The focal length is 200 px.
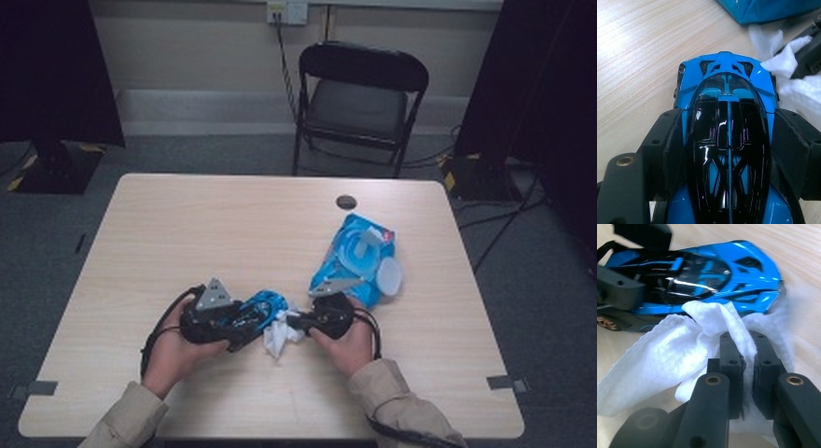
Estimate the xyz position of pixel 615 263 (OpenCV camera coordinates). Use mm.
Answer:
(-72, -56, 162)

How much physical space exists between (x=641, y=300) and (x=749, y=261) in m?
0.071

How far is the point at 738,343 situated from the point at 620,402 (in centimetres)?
6.2

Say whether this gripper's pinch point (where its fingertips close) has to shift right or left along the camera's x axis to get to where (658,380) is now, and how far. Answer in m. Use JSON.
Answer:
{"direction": "left", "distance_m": 0.040}

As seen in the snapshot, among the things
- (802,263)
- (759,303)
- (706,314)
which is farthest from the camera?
(802,263)

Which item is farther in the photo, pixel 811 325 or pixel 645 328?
pixel 645 328

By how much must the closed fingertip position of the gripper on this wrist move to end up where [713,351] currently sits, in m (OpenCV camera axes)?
(-0.015, 0.001, -0.017)

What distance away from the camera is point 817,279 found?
0.424ft

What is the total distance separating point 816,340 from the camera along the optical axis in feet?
0.354

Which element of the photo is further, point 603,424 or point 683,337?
point 603,424

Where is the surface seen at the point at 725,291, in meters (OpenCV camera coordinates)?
(0.010, -0.026, 0.117)

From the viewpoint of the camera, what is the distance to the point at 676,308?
0.121 m

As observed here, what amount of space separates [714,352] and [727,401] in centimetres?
4.6

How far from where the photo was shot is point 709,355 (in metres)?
0.095

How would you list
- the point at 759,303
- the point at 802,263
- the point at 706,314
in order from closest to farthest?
1. the point at 706,314
2. the point at 759,303
3. the point at 802,263

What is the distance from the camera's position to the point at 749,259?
127mm

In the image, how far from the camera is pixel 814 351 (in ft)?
0.345

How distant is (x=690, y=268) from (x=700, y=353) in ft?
0.195

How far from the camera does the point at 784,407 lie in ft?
0.169

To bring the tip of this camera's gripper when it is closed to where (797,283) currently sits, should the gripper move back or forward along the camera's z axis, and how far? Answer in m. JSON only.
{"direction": "forward", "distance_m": 0.022}

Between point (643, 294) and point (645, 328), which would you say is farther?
point (645, 328)

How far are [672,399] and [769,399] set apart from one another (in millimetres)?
67

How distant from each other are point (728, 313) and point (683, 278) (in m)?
0.052

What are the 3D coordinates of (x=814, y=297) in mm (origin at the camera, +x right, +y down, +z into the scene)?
(67, -24, 123)

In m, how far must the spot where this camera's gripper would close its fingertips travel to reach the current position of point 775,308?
0.031

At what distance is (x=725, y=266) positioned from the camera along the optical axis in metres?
0.127

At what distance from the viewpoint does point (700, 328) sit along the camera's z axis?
3.80 inches
